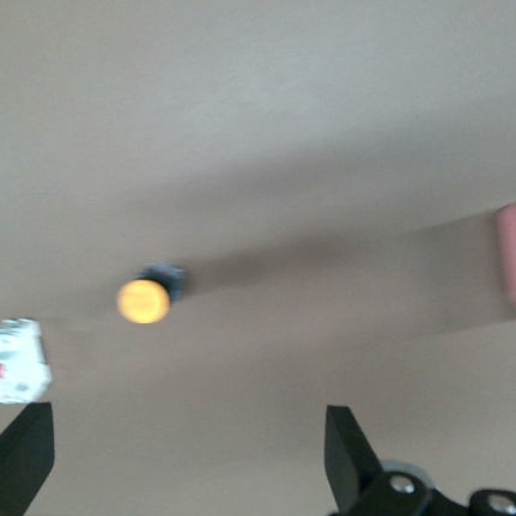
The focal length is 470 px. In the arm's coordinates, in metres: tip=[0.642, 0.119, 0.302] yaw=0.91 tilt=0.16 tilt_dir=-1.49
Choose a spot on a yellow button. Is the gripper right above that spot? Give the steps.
Yellow button: pixel (143, 302)
Spot straight below the gripper: (245, 241)
Error right in the picture ≈ -0.084 m
Error up in the picture ≈ -0.039 m
Picture right, in the arm's axes = (cos(yaw), sin(yaw)) = (cos(0.91), sin(0.91)) = (0.614, 0.790)
Picture up, in the arm's axes = (-sin(yaw), cos(yaw)) = (-0.790, 0.614)
Move = error right × picture right + error up × picture up = -0.084 × (0.614, 0.790) + (-0.039) × (-0.790, 0.614) = (-0.021, -0.090) m
Target = tip + move = (0.642, 0.119) + (-0.021, -0.090) = (0.621, 0.029) m
Length of the move = √((-0.021)² + (-0.090)²) = 0.092 m
Lined up (within 0.02 m)? 0.092 ≥ 0.02, so no
